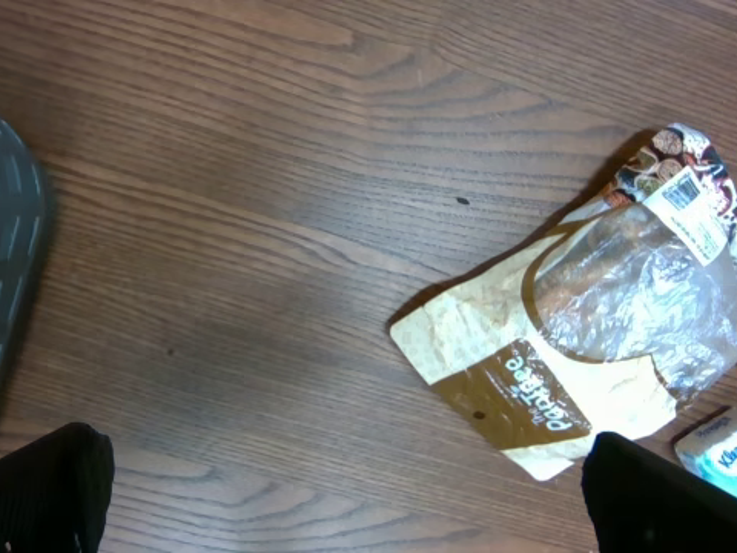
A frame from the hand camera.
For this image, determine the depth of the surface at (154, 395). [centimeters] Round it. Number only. 30
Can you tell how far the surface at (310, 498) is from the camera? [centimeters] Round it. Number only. 32
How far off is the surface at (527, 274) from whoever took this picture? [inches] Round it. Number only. 12
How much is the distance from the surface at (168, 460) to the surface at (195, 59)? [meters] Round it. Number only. 0.25
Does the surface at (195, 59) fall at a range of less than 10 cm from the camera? No
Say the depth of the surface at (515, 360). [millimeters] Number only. 288
